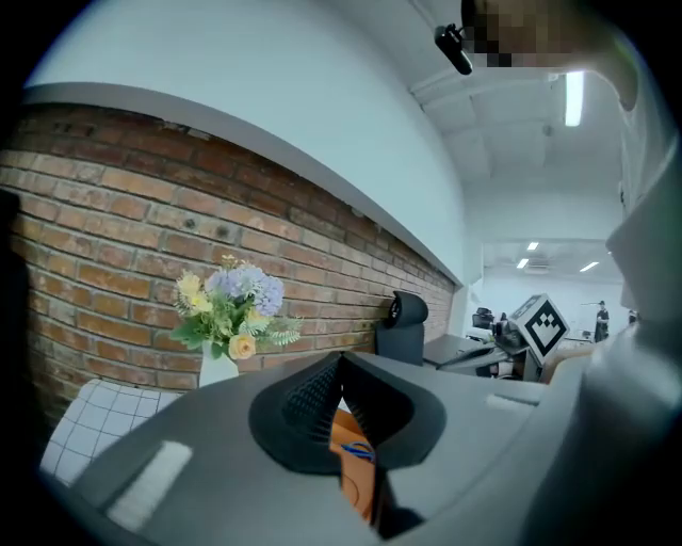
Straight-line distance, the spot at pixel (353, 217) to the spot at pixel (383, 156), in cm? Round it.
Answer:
~28 centimetres
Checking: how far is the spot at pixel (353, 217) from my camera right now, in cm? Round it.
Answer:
~64 centimetres
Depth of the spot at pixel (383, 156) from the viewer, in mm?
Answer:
~551 millimetres
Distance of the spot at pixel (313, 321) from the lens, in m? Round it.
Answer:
~0.54 metres
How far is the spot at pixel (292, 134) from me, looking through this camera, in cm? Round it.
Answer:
~31 centimetres
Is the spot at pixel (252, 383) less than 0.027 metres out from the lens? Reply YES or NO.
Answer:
NO
